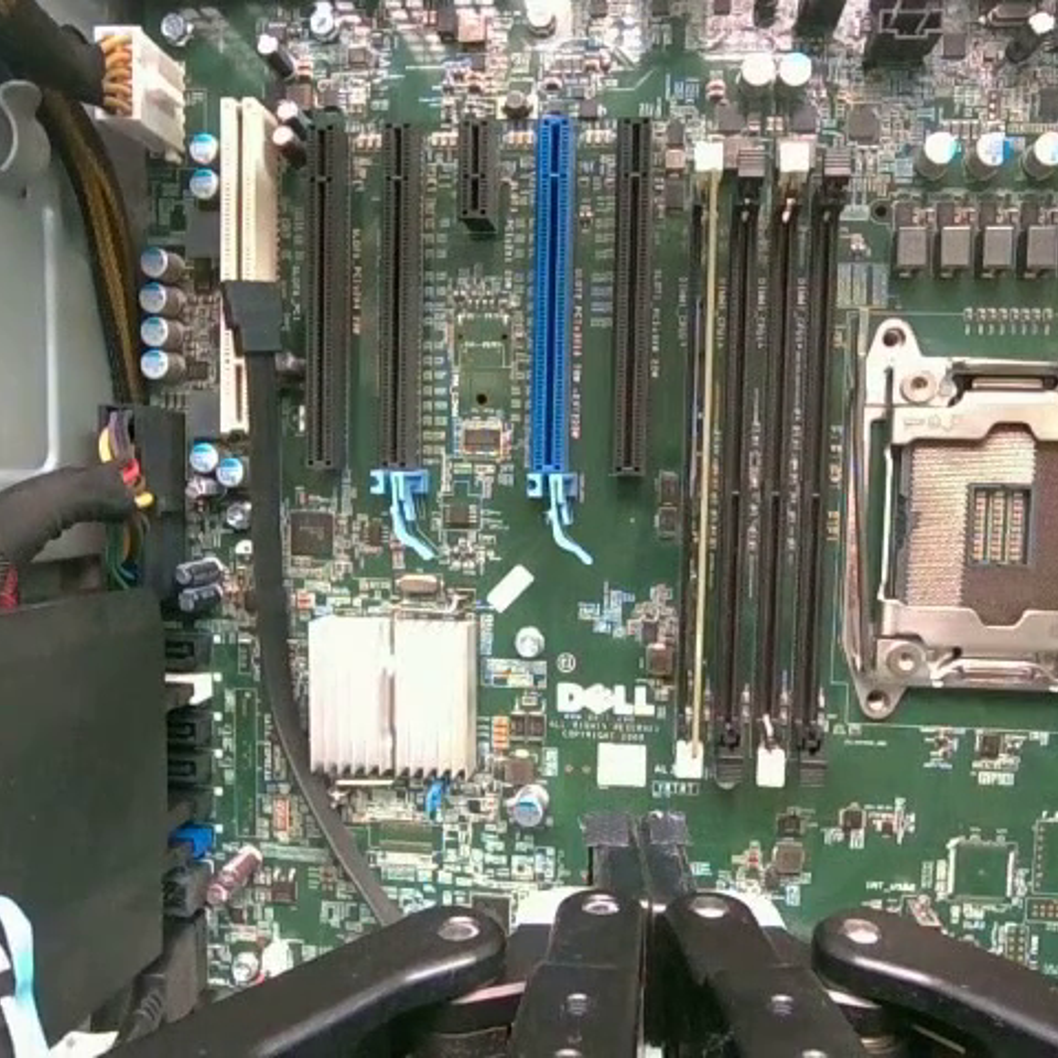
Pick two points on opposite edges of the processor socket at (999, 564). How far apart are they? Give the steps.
Physical size ≈ 8.3 cm
Edge pixels: (996, 688), (1005, 362)
Size in pixels = √((1005 - 996)² + (688 - 362)²) = 326 px
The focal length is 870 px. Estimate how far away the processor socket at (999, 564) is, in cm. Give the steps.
Depth = focal length · physical size / size in pixels = 870 · 8.3 / 326 = 22.2 cm
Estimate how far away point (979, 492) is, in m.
0.221
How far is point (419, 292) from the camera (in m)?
0.231
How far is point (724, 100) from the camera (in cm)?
22.3
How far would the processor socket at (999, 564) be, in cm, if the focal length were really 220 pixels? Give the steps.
Depth = focal length · physical size / size in pixels = 220 · 8.3 / 326 = 5.6 cm
